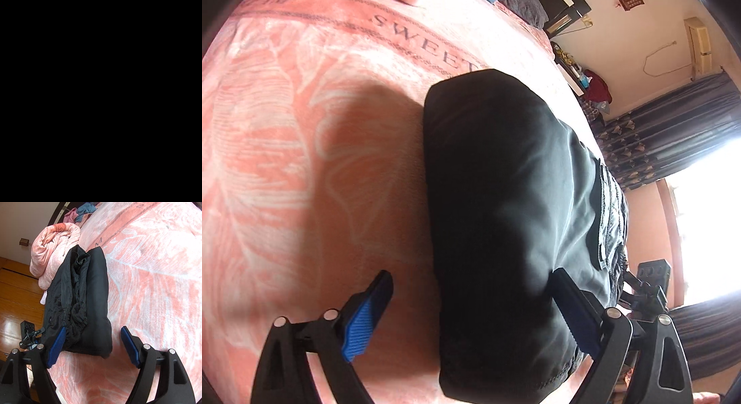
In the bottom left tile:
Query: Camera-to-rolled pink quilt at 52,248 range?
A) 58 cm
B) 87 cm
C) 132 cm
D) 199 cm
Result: A) 58 cm
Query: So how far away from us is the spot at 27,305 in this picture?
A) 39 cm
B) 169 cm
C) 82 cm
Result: B) 169 cm
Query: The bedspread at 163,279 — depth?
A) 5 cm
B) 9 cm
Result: B) 9 cm
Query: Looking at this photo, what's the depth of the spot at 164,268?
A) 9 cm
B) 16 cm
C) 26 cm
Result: A) 9 cm
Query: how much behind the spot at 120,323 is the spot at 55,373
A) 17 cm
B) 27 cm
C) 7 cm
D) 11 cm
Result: A) 17 cm
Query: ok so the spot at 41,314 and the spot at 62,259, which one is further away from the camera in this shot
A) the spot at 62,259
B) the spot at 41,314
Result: B) the spot at 41,314
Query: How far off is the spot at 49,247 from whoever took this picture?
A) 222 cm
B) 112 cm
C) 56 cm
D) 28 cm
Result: C) 56 cm
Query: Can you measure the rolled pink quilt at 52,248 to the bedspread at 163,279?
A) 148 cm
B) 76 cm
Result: B) 76 cm
